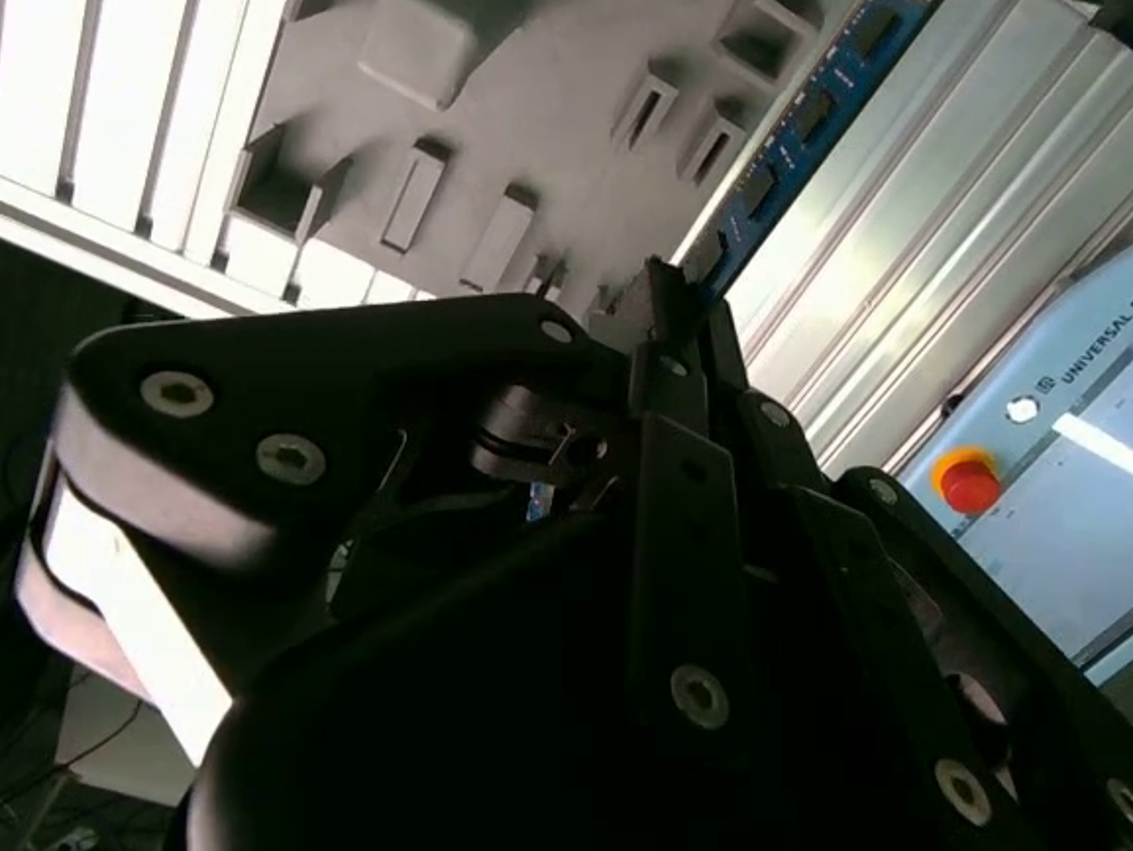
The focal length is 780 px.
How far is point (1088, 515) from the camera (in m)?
0.459
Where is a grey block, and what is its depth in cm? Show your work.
Pixel: (425, 162)
Edges: (392, 246), (433, 144)
Span in pixels = sqrt((433 - 392)**2 + (246 - 144)**2) = 110 px
True span ~ 5.5 cm
Depth = focal length * true span / span in pixels = 780 * 5.5 / 110 = 39.0 cm
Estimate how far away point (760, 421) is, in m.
0.128
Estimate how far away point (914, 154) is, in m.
0.374
